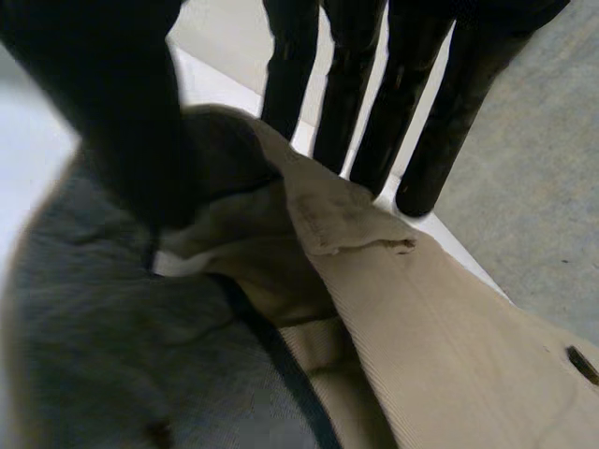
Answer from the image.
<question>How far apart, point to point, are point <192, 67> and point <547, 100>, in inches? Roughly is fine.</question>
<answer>The real-world distance between point <192, 67> and point <547, 100> is approximately 24 inches.</answer>
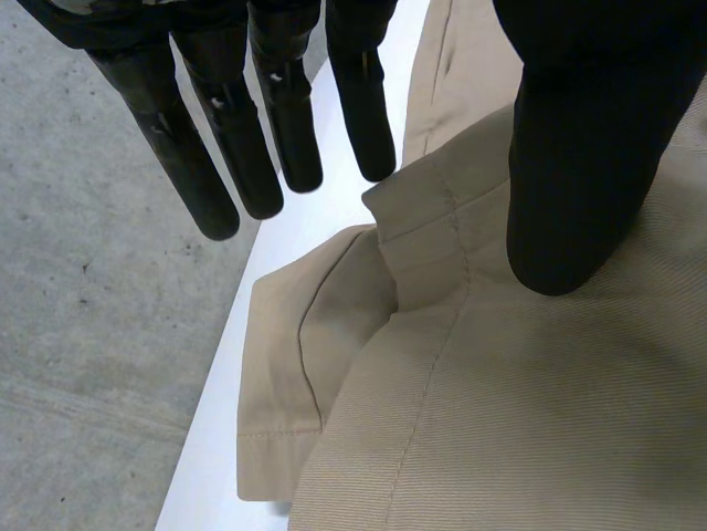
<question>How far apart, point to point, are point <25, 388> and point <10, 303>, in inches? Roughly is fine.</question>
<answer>The real-world distance between point <25, 388> and point <10, 303> is approximately 3 inches.</answer>
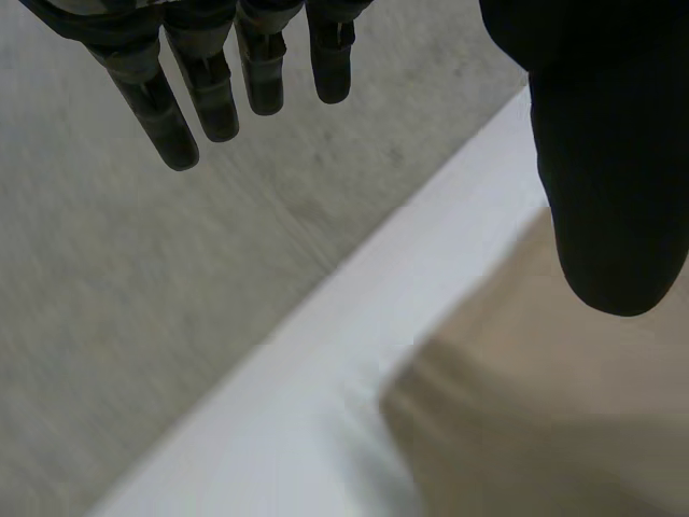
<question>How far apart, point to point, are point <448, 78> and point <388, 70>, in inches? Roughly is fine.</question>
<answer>The real-world distance between point <448, 78> and point <388, 70> is approximately 5 inches.</answer>
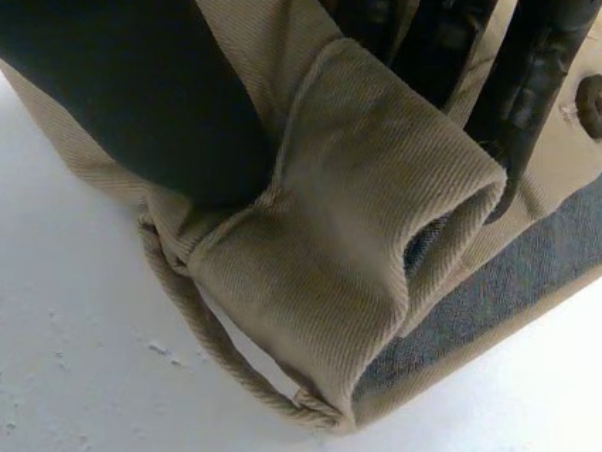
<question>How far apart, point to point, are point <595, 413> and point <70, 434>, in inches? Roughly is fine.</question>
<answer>The real-world distance between point <595, 413> and point <70, 434> is approximately 5 inches.</answer>
